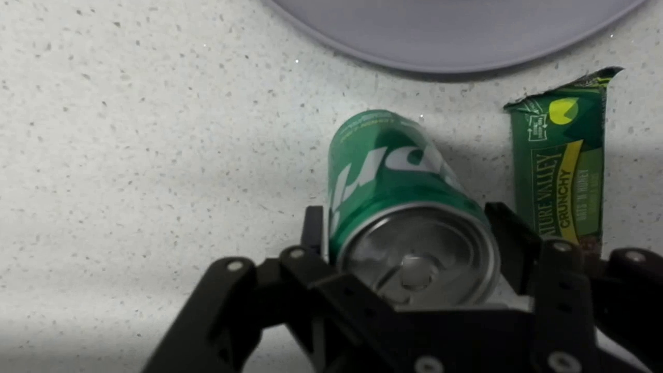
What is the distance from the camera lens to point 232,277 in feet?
0.349

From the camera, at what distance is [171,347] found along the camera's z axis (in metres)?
0.081

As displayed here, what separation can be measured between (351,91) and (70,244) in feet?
0.650

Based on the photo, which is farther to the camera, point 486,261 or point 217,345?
point 486,261

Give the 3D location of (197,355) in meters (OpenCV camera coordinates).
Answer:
(-0.029, 0.036, 0.079)

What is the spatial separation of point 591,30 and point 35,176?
0.989 feet

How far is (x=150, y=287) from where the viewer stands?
0.252 meters

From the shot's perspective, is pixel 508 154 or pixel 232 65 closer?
pixel 232 65

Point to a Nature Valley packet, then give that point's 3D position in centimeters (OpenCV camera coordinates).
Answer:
(560, 160), at (11.7, -1.1, 19.7)

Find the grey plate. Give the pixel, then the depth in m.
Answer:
(450,36), 0.182 m

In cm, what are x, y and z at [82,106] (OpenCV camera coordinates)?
(-13.5, -4.0, 20.1)

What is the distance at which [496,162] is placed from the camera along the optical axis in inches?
8.68

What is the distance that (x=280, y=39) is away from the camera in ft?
0.622

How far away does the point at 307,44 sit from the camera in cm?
19.1

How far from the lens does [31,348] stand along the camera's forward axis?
10.69 inches

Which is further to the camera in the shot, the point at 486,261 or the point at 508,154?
the point at 508,154

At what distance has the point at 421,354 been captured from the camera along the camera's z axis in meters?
0.070

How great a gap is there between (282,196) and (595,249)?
189mm

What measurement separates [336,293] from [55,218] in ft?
0.716
